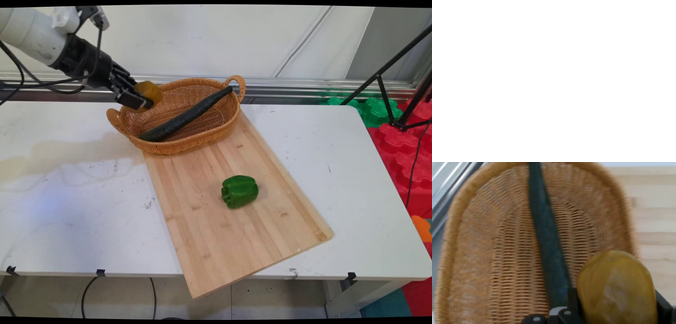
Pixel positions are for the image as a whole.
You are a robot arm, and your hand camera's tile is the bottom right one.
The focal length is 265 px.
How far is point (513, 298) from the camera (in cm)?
39.2
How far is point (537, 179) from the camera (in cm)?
40.2
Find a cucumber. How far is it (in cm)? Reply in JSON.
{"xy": [547, 238], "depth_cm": 37.5}
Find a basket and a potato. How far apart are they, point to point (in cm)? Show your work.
Basket: at (479, 281), depth ≈ 38.8 cm
Potato: at (617, 295), depth ≈ 14.4 cm
Difference in the image plane ≈ 15.2 cm
Depth difference = 38.8 - 14.4 = 24.4 cm
Distance = √(difference in the image plane² + depth difference²) = √(15.2² + 24.4²) = 28.7 cm
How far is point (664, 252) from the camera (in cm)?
42.3
